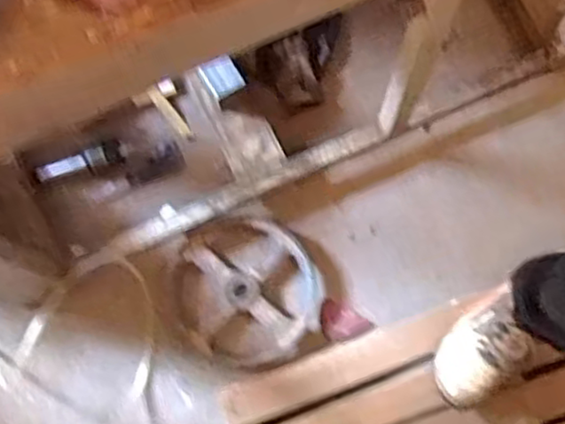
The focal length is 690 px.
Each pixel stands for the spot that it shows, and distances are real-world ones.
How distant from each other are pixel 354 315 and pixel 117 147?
532 millimetres

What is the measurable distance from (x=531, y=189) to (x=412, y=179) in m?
0.23

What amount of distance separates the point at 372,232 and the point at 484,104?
1.050 feet

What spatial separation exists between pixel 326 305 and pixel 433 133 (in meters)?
0.38

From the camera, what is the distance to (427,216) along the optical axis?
1301 millimetres

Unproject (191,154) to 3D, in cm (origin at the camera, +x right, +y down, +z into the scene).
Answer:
(-17.4, -10.9, 131.5)

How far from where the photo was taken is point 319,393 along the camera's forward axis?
111.0cm

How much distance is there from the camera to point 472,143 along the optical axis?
51.38 inches

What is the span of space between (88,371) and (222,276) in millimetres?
281

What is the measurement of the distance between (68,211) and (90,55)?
2.325 feet

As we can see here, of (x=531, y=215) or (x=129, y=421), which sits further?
(x=531, y=215)

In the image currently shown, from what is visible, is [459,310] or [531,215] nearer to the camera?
[459,310]

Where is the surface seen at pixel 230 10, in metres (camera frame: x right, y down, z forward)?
(-0.045, -0.175, 0.602)

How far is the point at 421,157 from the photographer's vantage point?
4.253ft

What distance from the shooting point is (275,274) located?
1.24 m

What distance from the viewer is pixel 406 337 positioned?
3.759 feet

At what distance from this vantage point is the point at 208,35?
2.058 feet

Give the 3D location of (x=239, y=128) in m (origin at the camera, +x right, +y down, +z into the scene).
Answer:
(-0.077, -0.151, 1.246)

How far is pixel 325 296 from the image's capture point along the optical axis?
1251mm

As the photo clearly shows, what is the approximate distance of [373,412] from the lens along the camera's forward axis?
1.10m
